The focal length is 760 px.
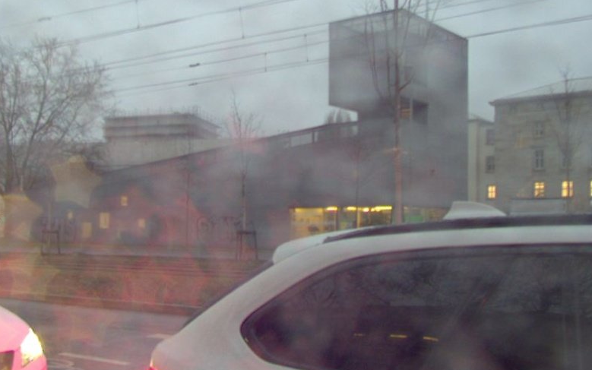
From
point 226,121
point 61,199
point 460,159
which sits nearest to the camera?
point 226,121

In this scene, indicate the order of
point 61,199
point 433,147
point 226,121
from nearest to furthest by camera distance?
point 226,121, point 433,147, point 61,199

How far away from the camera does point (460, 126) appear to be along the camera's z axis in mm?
50664

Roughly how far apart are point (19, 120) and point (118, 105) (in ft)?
35.6

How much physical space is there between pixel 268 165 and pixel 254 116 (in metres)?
22.4

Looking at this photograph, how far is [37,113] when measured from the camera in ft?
231

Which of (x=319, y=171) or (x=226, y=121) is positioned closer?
(x=226, y=121)

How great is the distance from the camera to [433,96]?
47404 mm

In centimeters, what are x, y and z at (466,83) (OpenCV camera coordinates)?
(1083, -637, 5155)

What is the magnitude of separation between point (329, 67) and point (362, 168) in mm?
6357

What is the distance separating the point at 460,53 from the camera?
167 feet

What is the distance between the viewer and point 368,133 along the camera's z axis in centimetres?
4480

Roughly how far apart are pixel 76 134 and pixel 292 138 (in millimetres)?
35419

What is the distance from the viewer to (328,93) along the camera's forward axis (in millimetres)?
46253

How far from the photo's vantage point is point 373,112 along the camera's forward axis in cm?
4875

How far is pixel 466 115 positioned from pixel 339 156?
10.3 m

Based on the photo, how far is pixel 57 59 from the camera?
3047 inches

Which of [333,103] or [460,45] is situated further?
[460,45]

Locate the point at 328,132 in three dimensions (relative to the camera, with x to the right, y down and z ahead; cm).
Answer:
(185, -303, 4612)

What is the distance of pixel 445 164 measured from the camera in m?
48.4

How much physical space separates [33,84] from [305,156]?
1393 inches

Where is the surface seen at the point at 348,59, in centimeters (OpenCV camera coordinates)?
(293, -714, 4580)
